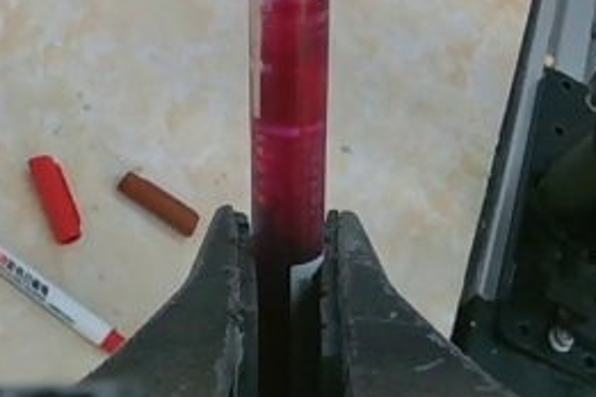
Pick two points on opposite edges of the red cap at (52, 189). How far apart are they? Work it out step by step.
Actual span ≈ 4.2 cm
Opposite edges: (39, 155), (72, 241)
Span in pixels = sqrt((72 - 39)^2 + (241 - 155)^2) = 92 px
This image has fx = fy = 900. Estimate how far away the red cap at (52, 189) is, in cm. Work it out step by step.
Depth = focal length * actual span / span in pixels = 900 * 4.2 / 92 = 41.1 cm
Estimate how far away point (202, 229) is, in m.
0.430
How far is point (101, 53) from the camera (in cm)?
46.1
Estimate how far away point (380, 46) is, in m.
0.541
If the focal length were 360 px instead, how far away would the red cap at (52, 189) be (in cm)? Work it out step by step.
Depth = focal length * actual span / span in pixels = 360 * 4.2 / 92 = 16.4 cm
